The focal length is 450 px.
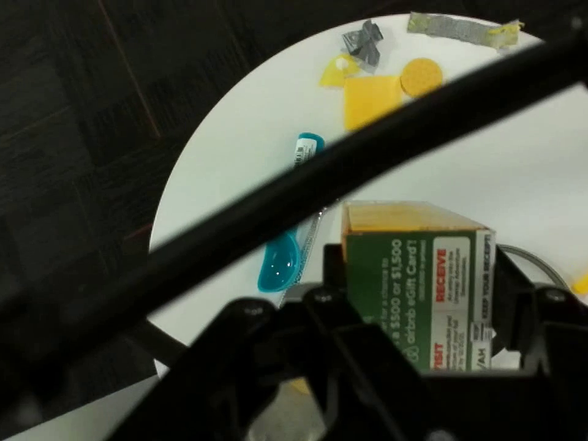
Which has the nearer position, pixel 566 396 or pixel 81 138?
pixel 566 396

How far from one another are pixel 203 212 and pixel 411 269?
415mm

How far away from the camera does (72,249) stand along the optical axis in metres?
1.364

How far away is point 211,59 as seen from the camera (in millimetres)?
1359

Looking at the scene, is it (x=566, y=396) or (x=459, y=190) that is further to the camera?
(x=459, y=190)

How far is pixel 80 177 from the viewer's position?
138.8 cm

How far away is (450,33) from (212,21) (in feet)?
3.412

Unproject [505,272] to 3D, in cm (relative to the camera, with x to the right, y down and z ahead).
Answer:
(6.7, 1.7, 13.8)

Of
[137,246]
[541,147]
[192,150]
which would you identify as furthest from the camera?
[137,246]

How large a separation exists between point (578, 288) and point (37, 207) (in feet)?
4.692

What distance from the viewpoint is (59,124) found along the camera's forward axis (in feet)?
4.677

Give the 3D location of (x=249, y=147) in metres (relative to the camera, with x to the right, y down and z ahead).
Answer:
(-0.052, -0.086, 0.536)

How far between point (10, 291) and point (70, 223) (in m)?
0.265

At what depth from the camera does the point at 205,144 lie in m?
0.546

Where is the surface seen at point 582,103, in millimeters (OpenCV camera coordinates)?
(316, -129, 471)

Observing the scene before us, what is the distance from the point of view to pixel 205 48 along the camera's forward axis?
4.490ft

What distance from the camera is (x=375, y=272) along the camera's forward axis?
14.8 centimetres

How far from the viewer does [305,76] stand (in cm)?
53.5

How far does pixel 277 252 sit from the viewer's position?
48.6cm

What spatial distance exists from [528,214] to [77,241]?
49.65 inches

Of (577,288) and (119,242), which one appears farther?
(119,242)

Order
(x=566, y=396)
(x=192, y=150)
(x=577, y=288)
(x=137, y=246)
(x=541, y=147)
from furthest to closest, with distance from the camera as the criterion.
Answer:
(x=137, y=246), (x=192, y=150), (x=541, y=147), (x=577, y=288), (x=566, y=396)

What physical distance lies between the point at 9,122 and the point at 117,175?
0.405 meters
